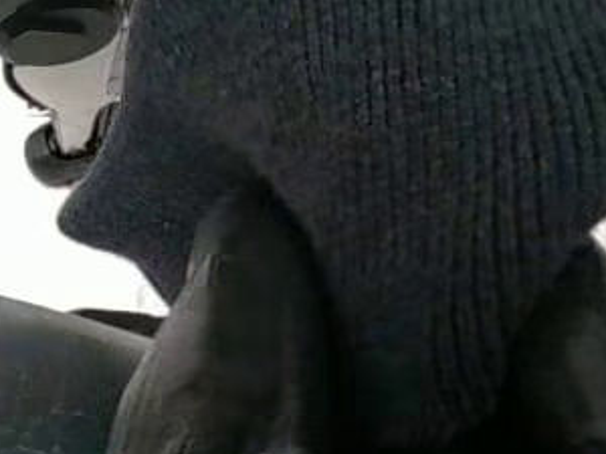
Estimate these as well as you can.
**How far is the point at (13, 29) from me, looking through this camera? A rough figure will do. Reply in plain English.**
Somewhere near 43 centimetres.

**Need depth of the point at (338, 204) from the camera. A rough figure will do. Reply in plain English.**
Approximately 6 centimetres.

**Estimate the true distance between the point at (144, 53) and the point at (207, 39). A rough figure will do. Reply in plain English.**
approx 1 centimetre

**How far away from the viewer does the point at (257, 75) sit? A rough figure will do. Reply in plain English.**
About 7 centimetres.

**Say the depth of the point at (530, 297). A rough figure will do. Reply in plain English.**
About 6 centimetres from the camera.

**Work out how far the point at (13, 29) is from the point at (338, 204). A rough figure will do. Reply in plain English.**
I get 41 centimetres.

